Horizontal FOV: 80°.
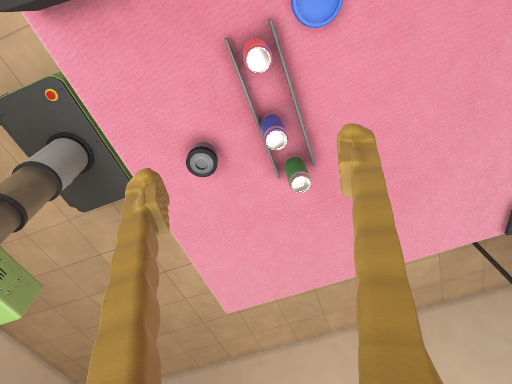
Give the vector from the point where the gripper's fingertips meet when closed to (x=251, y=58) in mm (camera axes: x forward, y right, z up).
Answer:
(434, -5, 250)

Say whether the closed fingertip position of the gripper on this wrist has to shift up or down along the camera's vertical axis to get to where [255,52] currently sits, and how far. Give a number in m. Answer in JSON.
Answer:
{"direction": "up", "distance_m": 0.259}

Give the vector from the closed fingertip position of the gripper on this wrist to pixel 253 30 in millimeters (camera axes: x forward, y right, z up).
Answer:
(512, -2, 346)

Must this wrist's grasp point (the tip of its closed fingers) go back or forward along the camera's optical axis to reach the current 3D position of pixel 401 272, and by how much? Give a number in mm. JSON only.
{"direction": "back", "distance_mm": 98}

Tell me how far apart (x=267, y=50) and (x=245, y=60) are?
47 mm

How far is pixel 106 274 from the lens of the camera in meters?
2.063

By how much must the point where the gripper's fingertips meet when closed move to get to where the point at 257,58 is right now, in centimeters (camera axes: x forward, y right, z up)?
(43.3, 0.7, 24.9)

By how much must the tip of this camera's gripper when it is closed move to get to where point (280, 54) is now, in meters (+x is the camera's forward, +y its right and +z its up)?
(0.517, 0.059, 0.295)

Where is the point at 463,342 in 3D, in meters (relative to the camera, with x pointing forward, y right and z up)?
(2.142, 1.449, -1.051)

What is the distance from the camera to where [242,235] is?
994 millimetres

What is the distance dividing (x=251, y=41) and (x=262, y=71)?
0.083 m

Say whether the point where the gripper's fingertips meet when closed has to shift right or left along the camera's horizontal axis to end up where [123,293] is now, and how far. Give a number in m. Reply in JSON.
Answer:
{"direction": "left", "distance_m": 0.035}

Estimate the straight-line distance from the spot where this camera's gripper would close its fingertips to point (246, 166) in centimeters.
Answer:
69.3

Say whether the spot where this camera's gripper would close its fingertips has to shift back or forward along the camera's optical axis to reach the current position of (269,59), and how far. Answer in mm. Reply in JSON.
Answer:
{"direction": "forward", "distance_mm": 437}

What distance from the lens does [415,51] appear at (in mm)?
726

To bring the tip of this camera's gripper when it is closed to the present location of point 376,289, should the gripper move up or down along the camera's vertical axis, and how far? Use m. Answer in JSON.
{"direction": "down", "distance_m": 0.037}

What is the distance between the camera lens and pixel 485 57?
2.434 ft

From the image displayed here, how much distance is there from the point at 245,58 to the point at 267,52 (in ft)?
0.148

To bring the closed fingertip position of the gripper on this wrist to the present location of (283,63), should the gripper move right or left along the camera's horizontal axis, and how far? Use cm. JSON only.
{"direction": "right", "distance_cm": 6.6}

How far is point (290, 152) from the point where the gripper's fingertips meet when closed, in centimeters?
68.8
